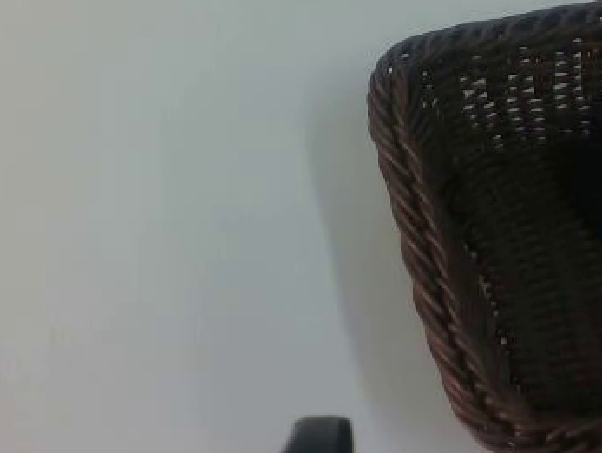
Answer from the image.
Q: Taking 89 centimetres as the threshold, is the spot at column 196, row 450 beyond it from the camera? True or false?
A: false
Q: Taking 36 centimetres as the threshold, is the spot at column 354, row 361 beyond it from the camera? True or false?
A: true
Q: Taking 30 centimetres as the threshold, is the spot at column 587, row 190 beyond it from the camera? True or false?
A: true
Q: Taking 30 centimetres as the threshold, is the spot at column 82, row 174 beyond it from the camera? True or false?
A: true
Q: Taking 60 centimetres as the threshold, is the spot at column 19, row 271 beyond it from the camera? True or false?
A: false
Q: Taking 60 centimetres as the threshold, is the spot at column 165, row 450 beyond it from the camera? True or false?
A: false
